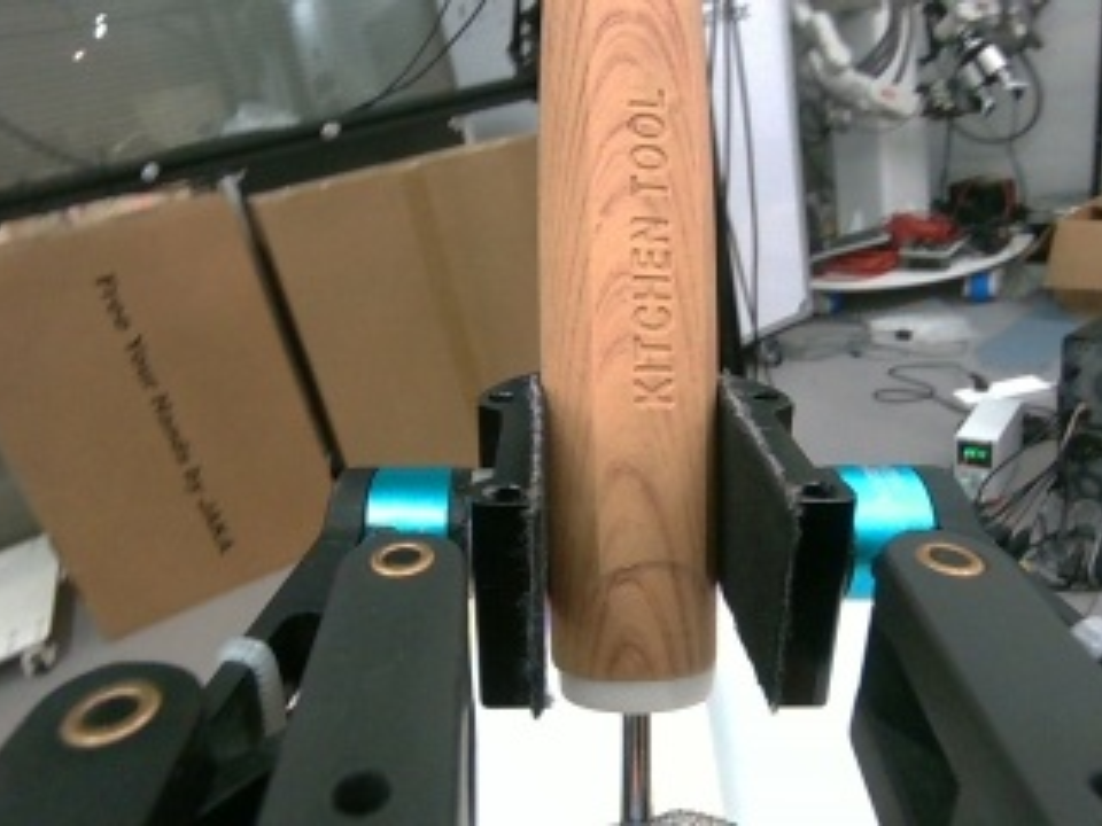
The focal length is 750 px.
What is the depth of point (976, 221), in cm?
285.4
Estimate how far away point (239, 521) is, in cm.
187.5
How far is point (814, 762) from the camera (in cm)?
37.0
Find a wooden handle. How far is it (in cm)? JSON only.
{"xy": [628, 356], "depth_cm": 10.0}
